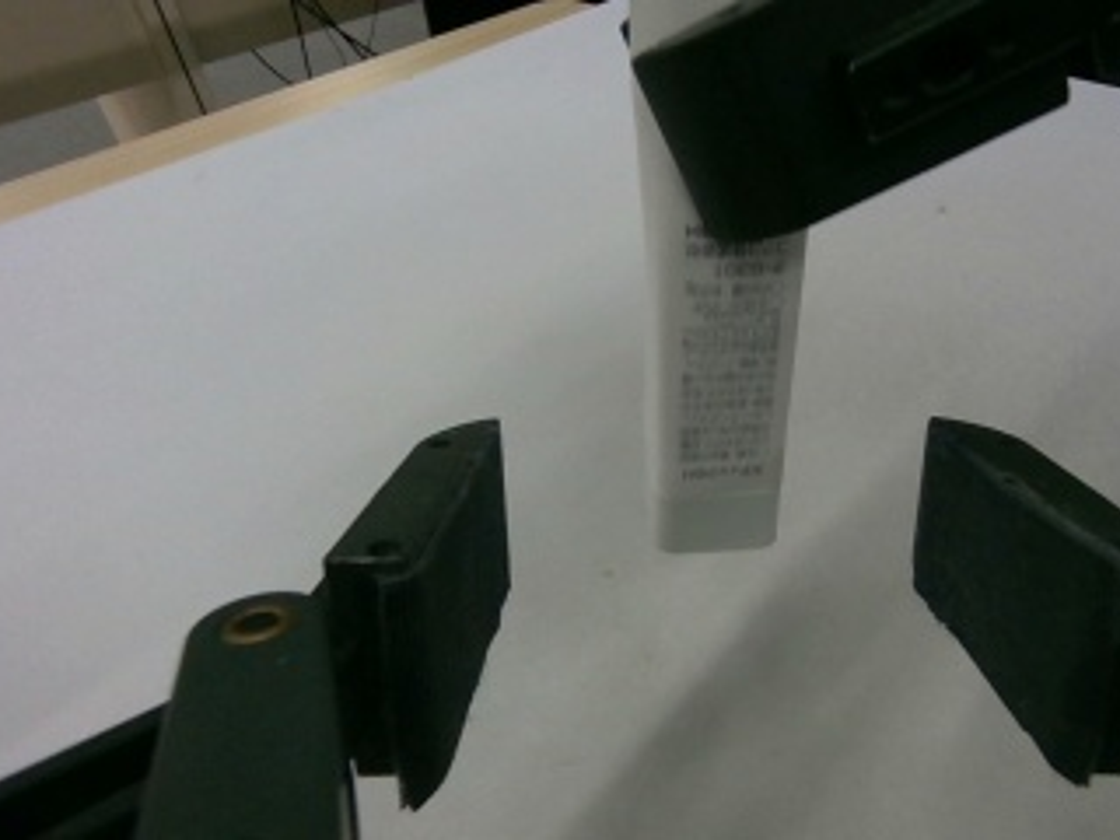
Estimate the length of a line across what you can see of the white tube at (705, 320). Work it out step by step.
Real size ≈ 1.9 cm
Edge pixels: (654, 322), (797, 317)
Apparent size = √((797 - 654)² + (322 - 317)²) = 143 px
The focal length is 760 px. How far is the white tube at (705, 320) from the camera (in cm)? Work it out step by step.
Depth = focal length × real size / apparent size = 760 × 1.9 / 143 = 10.1 cm
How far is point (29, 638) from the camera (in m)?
0.167
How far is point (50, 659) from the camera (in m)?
0.163
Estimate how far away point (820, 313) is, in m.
0.244
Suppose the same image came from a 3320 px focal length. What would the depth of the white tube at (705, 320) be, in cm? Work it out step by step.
Depth = focal length × real size / apparent size = 3320 × 1.9 / 143 = 44.1 cm
